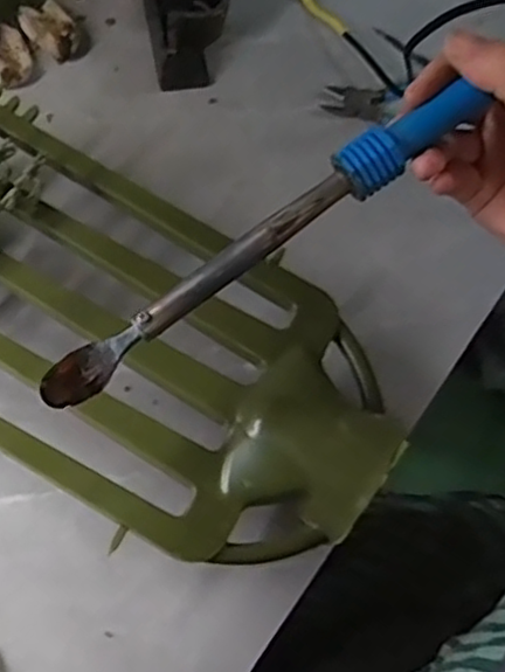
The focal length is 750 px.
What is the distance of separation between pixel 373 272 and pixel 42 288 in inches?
9.14

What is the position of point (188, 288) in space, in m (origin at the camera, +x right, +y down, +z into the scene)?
(-0.031, -0.023, 0.357)

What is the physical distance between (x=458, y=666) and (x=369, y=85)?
1.374 feet

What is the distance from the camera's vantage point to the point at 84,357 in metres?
0.363

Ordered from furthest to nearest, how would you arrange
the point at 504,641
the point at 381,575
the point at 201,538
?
the point at 381,575 → the point at 201,538 → the point at 504,641

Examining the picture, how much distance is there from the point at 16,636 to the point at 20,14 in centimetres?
45.6

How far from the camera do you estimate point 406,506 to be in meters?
0.566

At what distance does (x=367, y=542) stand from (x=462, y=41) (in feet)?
1.093

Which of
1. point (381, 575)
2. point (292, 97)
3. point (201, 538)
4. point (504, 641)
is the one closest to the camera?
point (504, 641)

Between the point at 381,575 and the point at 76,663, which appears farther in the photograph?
the point at 381,575

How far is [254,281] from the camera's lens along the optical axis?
462 millimetres

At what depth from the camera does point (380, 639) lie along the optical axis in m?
0.482

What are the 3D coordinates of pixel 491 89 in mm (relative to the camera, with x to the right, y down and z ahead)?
(103, -109, 351)

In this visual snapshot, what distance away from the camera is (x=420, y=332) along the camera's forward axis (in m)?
0.529

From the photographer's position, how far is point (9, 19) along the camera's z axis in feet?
1.883

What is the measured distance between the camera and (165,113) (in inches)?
22.39

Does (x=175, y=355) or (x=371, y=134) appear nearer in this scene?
(x=371, y=134)

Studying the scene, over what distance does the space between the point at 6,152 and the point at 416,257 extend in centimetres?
28.8

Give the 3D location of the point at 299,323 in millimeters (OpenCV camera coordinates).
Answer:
(26, -8, 452)

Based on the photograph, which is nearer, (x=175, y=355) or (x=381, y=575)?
(x=175, y=355)

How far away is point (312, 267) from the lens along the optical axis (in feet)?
1.730

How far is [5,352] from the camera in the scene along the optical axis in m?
0.407

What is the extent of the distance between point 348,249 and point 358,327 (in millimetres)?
55
